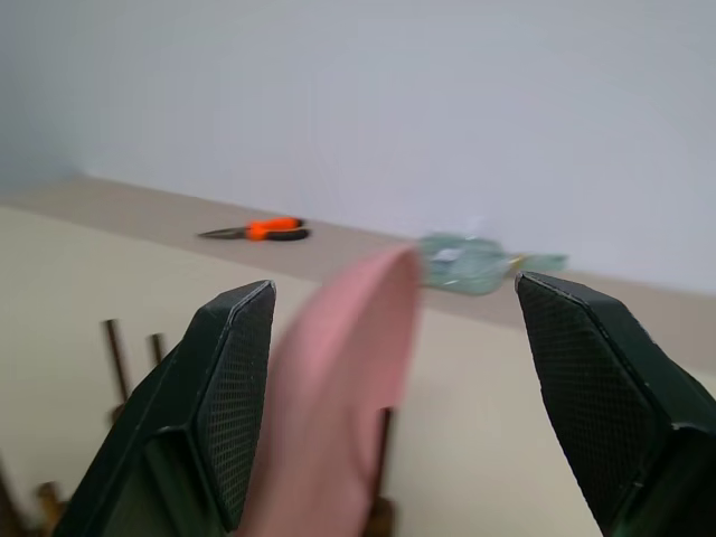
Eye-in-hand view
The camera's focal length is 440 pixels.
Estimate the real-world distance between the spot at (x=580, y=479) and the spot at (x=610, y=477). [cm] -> 0.9 centimeters
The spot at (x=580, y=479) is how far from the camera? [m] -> 0.075 meters
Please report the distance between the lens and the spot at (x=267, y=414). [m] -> 0.095 meters
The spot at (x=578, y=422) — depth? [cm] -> 7.5 centimeters
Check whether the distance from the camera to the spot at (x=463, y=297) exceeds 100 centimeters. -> No
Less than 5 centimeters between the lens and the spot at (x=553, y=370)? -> No
